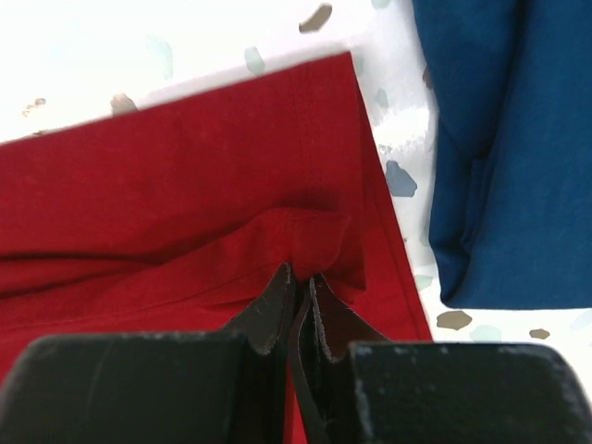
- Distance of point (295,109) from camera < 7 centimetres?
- no
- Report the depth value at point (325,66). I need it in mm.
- 144 millimetres
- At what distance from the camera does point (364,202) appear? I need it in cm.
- 17.1 centimetres
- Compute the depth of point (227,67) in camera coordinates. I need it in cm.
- 14.7 centimetres
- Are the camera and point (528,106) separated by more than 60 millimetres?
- yes
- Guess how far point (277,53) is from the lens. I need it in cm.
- 14.5 centimetres
